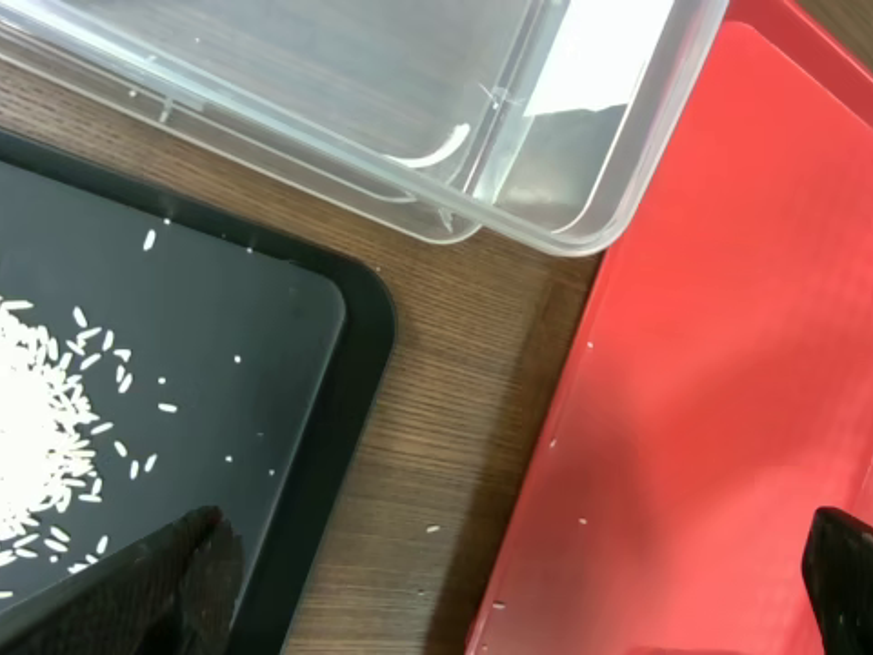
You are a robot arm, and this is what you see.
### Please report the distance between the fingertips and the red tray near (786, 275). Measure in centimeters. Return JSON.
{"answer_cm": 29.6}

